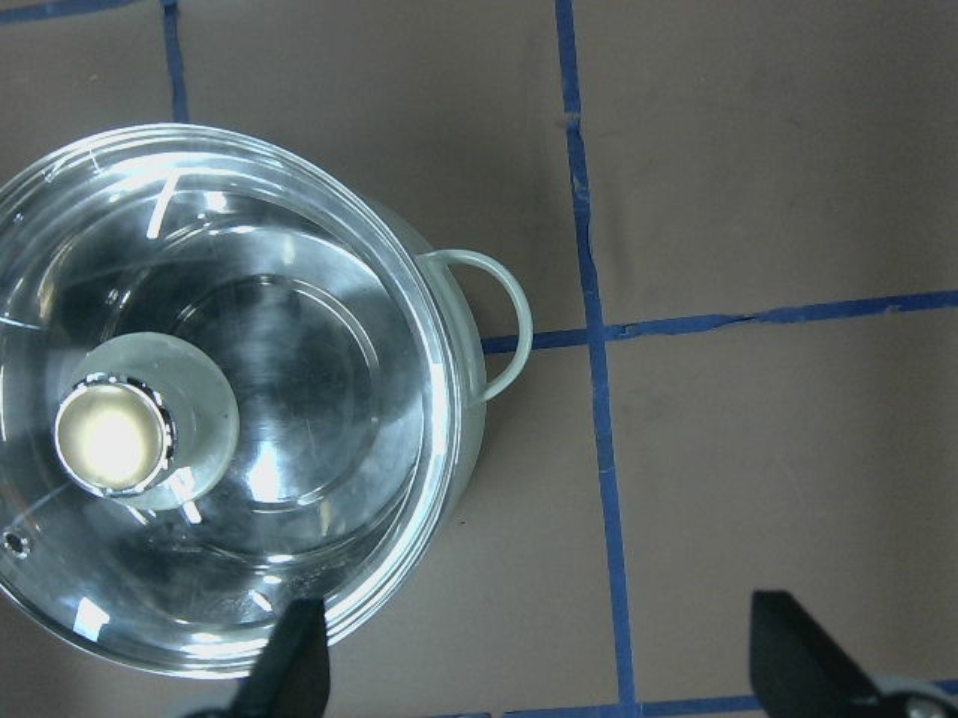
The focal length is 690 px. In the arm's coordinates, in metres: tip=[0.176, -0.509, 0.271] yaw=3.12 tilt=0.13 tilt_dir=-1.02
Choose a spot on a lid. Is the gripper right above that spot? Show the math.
Lid: at (231, 400)
Going straight down, the gripper lands at: (535, 459)
Gap right in the image ~ -0.118 m
Gap up in the image ~ 0.046 m
Image right, in the arm's axes = (cos(yaw), sin(yaw)) = (cos(3.12), sin(3.12)) = (-1.000, 0.022)
Image up, in the arm's axes = (-sin(yaw), cos(yaw)) = (-0.022, -1.000)
Move = gap right * image right + gap up * image up = -0.118 * (-1.000, 0.022) + 0.046 * (-0.022, -1.000) = (0.117, -0.049) m
New position = tip + move = (0.176, -0.509) + (0.117, -0.049) = (0.293, -0.558) m
Distance to move = sqrt(0.117**2 + (-0.049)**2) = 0.127 m
Lined up (within 0.02 m)? 0.127 >= 0.02, so no
